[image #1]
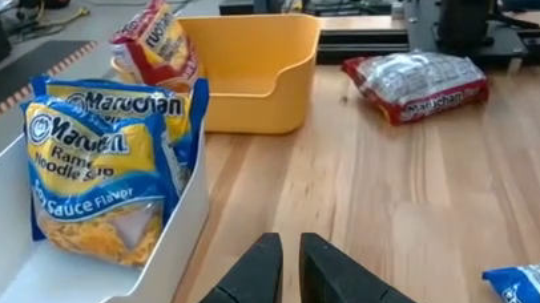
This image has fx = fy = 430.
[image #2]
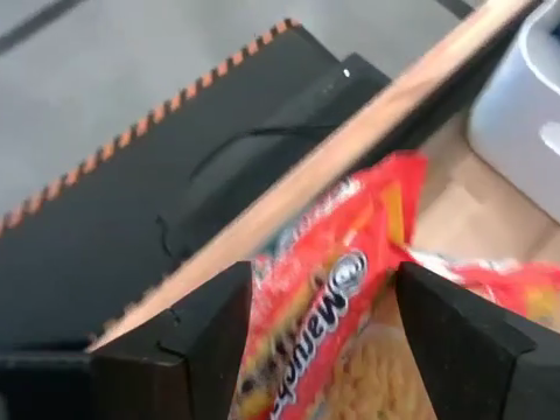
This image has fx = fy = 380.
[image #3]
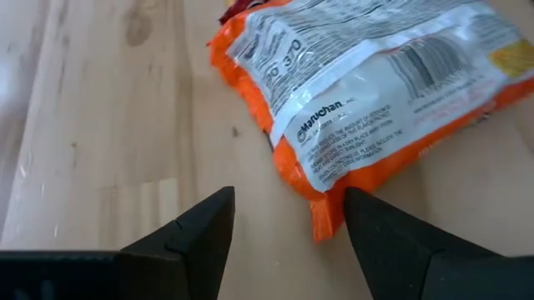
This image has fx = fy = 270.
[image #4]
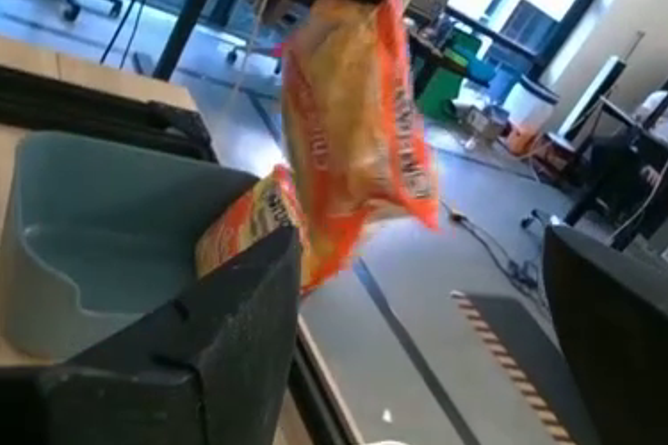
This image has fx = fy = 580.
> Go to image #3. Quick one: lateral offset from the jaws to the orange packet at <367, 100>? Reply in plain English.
Should be 1.1 inches right.
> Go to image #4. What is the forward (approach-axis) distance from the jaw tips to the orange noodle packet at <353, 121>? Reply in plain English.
Something like 6.5 inches.
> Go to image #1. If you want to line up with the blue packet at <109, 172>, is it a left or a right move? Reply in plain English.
Left for the blue packet at <109, 172>.
